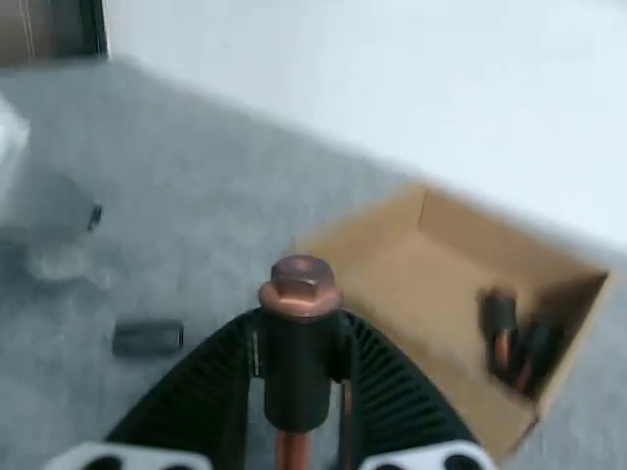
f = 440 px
(1) depth of the copper hex-headed bolt at pixel (300, 283)
[inches] Number only.
Solution: 4.3
(2) depth of point (168, 392)
[inches] Number only.
Solution: 3.5
(3) depth of point (478, 273)
[inches] Number only.
Solution: 13.7
(4) depth of point (50, 426)
[inches] Number only.
Solution: 8.1
(5) depth of point (64, 85)
[inches] Number only.
Solution: 22.6
(6) depth of point (4, 329)
[inches] Number only.
Solution: 9.6
(7) Guess how far point (65, 417) is from the lens. [inches] Number only.
Solution: 8.3
(8) what's the real distance point (528, 282) to the copper hex-headed bolt at pixel (300, 283)
[inches] Number only.
Solution: 10.8
